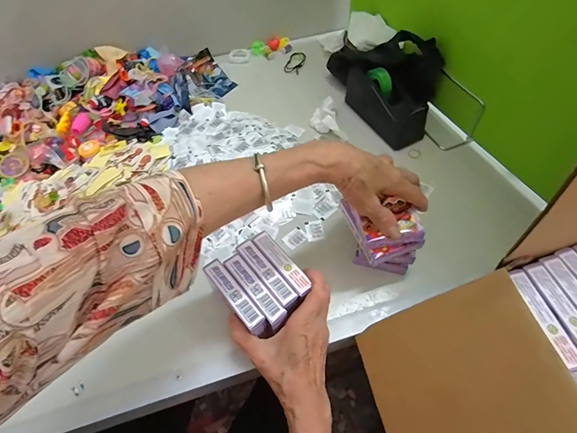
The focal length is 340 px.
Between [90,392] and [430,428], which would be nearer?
[430,428]

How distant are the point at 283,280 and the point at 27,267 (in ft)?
0.757

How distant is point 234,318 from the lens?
1.221 feet

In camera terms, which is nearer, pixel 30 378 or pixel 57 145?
pixel 30 378

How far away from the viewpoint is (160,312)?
42.2cm

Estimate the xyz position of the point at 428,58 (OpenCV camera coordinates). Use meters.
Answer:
(0.219, -0.248, 0.534)

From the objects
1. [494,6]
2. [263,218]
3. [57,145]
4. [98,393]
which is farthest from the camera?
[494,6]

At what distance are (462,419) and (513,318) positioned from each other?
105mm

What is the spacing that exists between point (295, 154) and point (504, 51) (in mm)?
618

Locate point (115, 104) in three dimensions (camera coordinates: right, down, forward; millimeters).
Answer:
(-315, -204, 611)

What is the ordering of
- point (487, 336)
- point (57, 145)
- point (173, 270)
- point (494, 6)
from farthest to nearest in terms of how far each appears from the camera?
1. point (494, 6)
2. point (57, 145)
3. point (487, 336)
4. point (173, 270)

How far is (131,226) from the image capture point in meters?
0.235

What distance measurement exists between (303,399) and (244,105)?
1.703ft

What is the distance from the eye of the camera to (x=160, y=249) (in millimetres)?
235

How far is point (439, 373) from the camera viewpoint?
0.340 metres

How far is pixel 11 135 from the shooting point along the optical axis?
1.815 feet

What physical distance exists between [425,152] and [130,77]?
1.753ft

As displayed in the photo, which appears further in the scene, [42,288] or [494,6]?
[494,6]

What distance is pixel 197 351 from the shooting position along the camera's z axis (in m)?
0.397

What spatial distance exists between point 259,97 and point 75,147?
0.338 metres

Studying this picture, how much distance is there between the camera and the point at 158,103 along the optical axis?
2.001 ft

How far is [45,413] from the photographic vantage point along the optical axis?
1.180ft

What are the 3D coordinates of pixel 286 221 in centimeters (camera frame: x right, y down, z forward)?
(-0.4, 0.8, 48.9)
